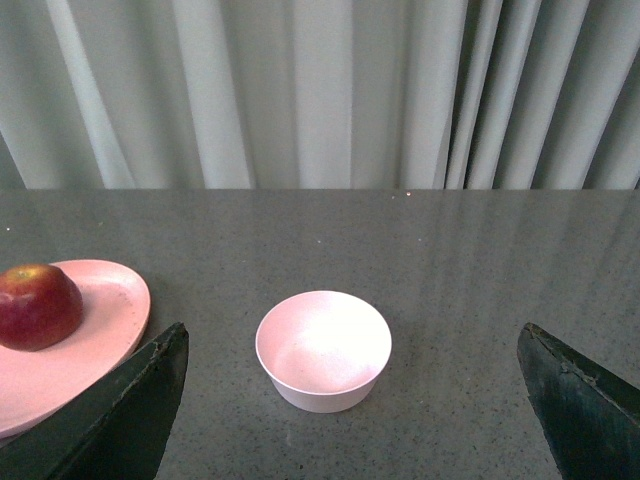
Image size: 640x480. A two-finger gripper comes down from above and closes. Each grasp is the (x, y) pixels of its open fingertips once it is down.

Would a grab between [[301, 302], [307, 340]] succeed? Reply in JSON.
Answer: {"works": true}

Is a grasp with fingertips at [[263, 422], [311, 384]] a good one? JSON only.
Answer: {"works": true}

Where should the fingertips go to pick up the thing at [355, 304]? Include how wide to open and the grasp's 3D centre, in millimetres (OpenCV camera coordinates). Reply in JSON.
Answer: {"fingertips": [[360, 357], [399, 357]], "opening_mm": 37, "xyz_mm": [57, 108, 382]}

